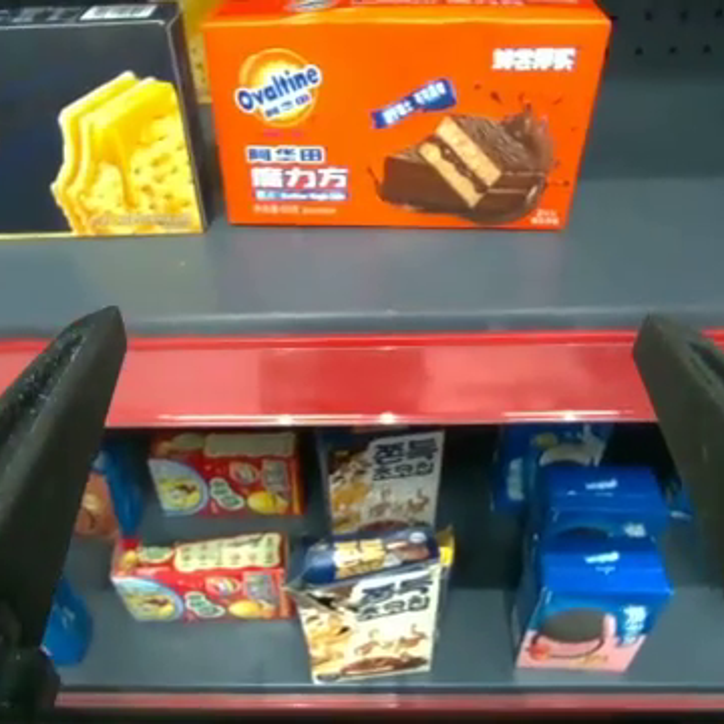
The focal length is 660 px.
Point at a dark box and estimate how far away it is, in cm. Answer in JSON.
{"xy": [21, 111], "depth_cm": 28.9}
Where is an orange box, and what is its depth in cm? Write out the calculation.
Pixel: (401, 107)
Opposite edges: (214, 114), (590, 114)
Size in pixels = 590 - 214 = 376 px
True size ≈ 17.0 cm
Depth = focal length × true size / size in pixels = 660 × 17.0 / 376 = 29.8 cm
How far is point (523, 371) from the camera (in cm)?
27.1
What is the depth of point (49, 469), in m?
0.09
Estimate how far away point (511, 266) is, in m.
0.31
